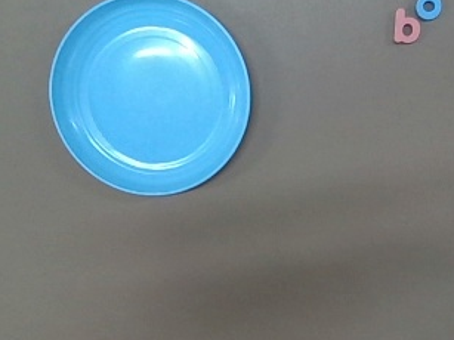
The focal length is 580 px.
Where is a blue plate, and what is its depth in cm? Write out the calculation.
Location: (148, 83)
Edges: (51, 93), (249, 93)
Span in the image = 249 - 51 = 198 px
Real span ≈ 19.6 cm
Distance = focal length × real span / span in the image = 580 × 19.6 / 198 = 57.4 cm
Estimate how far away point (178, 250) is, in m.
0.61
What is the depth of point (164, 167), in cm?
59.0
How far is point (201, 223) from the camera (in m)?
0.61
